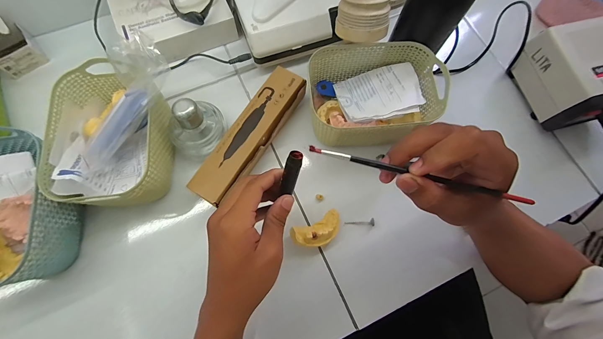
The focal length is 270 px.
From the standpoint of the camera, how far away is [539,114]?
402 mm

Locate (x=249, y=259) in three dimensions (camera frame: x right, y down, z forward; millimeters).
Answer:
(-44, 77, 229)

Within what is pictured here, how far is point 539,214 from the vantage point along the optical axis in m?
0.447

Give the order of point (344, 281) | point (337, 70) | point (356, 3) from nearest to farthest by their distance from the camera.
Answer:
point (356, 3), point (344, 281), point (337, 70)

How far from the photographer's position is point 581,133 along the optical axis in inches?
16.49

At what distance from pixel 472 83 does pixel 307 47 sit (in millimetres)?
291

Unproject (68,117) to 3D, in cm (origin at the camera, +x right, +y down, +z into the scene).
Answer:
(-29.1, -6.5, 33.5)

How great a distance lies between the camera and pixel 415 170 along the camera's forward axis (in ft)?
0.657

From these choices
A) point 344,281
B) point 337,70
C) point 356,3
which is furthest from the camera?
point 337,70

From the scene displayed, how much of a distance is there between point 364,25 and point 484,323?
1.943 feet

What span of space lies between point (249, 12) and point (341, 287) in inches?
15.59

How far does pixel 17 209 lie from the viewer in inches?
12.22

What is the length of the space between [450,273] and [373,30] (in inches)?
12.19

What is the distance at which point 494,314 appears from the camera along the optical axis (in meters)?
0.622

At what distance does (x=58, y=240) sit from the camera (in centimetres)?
30.7

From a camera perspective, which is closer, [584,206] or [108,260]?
[108,260]

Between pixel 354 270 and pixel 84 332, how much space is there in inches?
13.51

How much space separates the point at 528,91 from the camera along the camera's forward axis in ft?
1.354

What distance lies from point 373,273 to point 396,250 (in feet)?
0.140

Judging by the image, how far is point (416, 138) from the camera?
200 millimetres

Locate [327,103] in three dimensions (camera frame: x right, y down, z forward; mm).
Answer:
(38, -97, 395)

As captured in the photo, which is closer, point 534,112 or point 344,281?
point 344,281

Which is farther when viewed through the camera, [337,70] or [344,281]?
[337,70]
